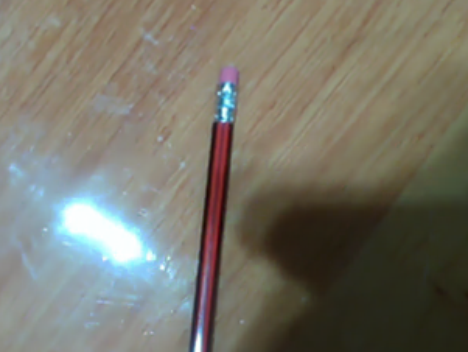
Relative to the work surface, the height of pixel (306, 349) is 0.0 inches.
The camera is 10.2 inches above the work surface.
